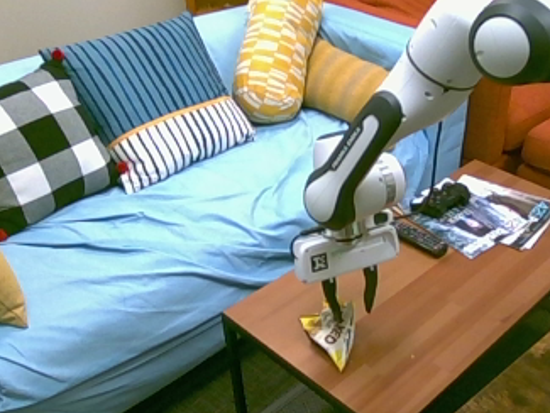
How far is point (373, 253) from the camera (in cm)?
123.2
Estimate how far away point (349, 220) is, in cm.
103.0
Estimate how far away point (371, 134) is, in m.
0.950
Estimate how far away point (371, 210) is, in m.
1.065
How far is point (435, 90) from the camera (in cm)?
91.0
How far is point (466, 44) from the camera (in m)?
0.862
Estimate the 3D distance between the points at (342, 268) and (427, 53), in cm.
45.4
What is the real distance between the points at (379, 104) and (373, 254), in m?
0.372
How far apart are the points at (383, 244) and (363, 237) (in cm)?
4.6
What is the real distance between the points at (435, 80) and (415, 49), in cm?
5.2
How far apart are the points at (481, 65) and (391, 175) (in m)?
0.256
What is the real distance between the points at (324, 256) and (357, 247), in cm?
6.7
